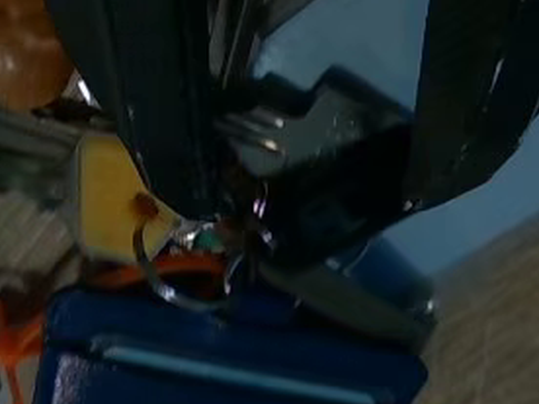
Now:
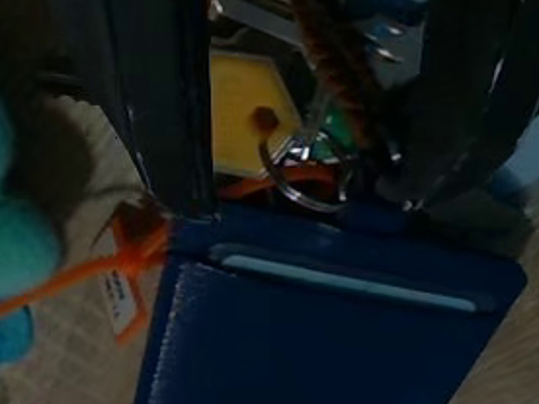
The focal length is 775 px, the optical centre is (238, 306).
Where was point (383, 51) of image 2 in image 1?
[266, 142]
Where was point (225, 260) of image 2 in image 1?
[106, 352]
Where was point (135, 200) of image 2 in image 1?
[19, 283]
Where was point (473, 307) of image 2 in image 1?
[372, 402]
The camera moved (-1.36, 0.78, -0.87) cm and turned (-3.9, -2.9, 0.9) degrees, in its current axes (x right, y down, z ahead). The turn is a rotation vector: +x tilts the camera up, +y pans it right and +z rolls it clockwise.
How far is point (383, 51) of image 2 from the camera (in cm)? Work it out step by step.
Match in image 1: (266, 142)
Lens distortion: small
Without the rotation = (266, 142) rotated by (3.9, 2.9, -0.9) degrees = (303, 85)
Shift in x = 303 - 383 = -80 px
Pixels from centre = 303 - 238 = 65 px
Depth = (focal length * move right - pixels from centre * move ahead) / shift = (775 * (-1.36) - 65 * (-0.87)) / (-80) = (-1054 - (-56.55)) / (-80) = -997.45 / (-80) = 12.5 cm
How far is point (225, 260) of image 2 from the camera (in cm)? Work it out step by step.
Match in image 1: (106, 352)
Lens distortion: small
Without the rotation = (106, 352) rotated by (3.9, 2.9, -0.9) degrees = (147, 301)
Shift in x = 147 - 225 = -78 px
Pixels from centre = 147 - 238 = -91 px
Depth = (focal length * move right - pixels from centre * move ahead) / shift = (775 * (-1.36) - (-91) * (-0.87)) / (-78) = (-1054 - 79.17) / (-78) = -1133.17 / (-78) = 14.5 cm
